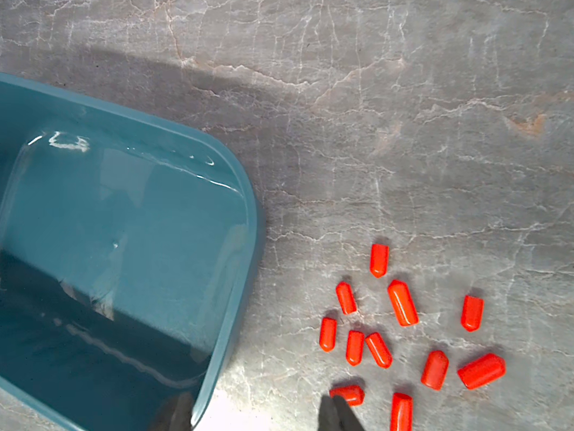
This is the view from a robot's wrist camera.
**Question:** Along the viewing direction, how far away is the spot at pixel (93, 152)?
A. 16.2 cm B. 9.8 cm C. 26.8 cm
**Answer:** C.

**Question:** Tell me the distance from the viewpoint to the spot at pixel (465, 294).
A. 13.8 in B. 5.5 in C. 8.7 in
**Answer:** C.

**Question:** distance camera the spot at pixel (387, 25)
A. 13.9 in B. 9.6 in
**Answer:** B.

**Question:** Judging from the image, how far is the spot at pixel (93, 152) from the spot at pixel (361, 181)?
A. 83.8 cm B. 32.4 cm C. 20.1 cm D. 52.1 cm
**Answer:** C.

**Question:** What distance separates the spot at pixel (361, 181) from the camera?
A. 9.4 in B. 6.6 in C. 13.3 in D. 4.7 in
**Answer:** A.

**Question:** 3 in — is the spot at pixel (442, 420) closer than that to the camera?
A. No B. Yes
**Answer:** A.

